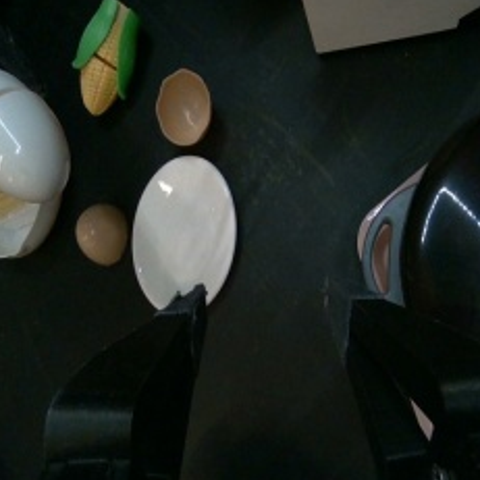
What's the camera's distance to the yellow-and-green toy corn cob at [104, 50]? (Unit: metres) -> Approximately 0.29 m.
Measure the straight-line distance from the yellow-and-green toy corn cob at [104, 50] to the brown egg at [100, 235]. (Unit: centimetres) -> Approximately 12 cm.
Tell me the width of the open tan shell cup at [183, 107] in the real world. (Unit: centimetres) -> Approximately 5 cm.
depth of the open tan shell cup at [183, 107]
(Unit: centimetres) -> Approximately 27 cm.
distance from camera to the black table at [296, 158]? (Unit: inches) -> Approximately 10 in.
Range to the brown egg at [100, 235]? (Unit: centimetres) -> Approximately 29 cm.
